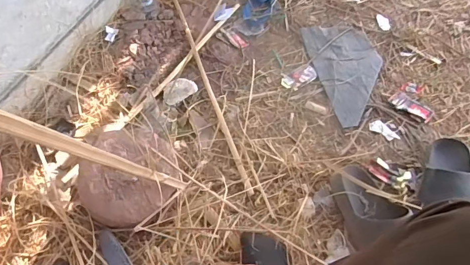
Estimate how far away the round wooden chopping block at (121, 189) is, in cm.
83.7
